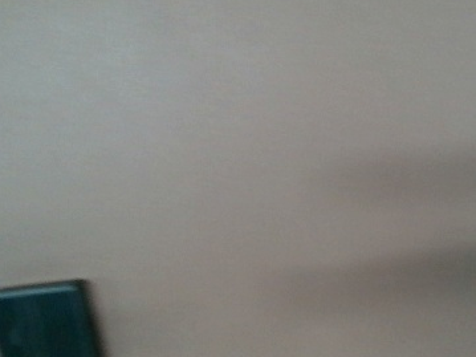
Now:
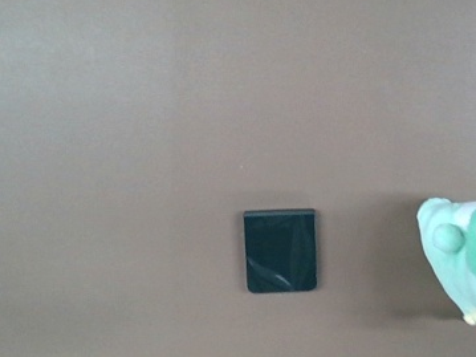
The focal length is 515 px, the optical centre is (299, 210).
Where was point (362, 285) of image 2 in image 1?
out of view
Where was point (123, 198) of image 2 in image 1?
[440, 250]
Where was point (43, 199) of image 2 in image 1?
[328, 270]
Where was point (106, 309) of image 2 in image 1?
out of view
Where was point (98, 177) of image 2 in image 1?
[402, 227]
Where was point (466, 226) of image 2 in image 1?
out of view
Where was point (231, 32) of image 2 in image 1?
out of view
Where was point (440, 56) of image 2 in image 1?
out of view
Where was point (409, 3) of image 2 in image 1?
out of view
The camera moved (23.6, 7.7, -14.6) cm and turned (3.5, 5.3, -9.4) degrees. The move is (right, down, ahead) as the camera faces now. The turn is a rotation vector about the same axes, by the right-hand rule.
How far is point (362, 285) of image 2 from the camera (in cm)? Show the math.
In image 1: out of view, so can't triangulate
Depth ≈ 53.6 cm
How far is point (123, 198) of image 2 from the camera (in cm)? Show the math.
In image 1: (440, 250)
Lens distortion: small
Corrected for the turn = (440, 250) rotated by (-3.5, -5.3, 9.4) degrees = (380, 299)
Shift in x = 380 - 123 = 257 px
Pixels from centre = 380 - 299 = 81 px
Depth = (focal length · move right - pixels from centre · move ahead) / shift = (515 · 23.6 - 81 · (-14.6)) / 257 = (12154 - (-1182.6)) / 257 = 13336.6 / 257 = 51.9 cm
